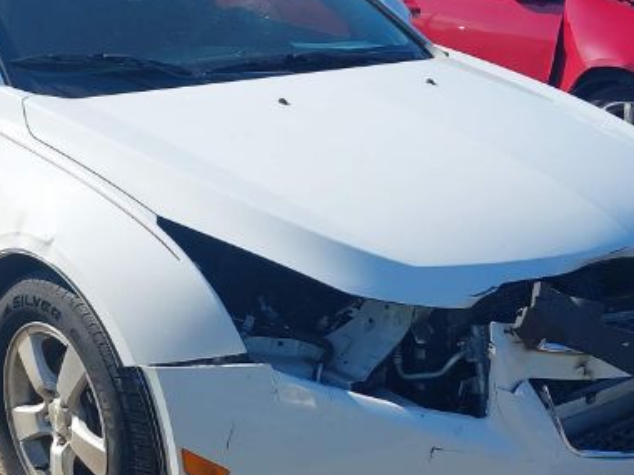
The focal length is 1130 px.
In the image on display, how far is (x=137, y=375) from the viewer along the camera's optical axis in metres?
2.54

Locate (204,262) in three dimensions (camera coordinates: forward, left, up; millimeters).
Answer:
(2590, 260, -58)

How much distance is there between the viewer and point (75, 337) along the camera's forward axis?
8.72 feet

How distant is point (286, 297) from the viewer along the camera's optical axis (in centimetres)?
265

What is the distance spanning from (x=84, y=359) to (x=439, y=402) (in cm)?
83

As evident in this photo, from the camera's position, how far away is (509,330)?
8.26ft

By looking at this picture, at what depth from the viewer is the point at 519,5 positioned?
21.2ft

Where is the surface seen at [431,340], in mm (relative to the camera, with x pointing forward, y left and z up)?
(2568, -254, -233)

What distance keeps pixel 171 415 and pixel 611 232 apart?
114 centimetres

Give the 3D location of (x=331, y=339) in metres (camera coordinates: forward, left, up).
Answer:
(2.58, -0.03, -0.23)

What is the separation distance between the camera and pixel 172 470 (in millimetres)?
2563

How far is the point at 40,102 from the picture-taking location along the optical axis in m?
2.96

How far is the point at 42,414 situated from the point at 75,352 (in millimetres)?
343

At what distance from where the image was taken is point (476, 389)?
8.24ft

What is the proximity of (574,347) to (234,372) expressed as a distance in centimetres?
74

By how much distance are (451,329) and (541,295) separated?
21 cm

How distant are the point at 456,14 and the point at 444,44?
18cm

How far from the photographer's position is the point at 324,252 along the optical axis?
2.46 metres
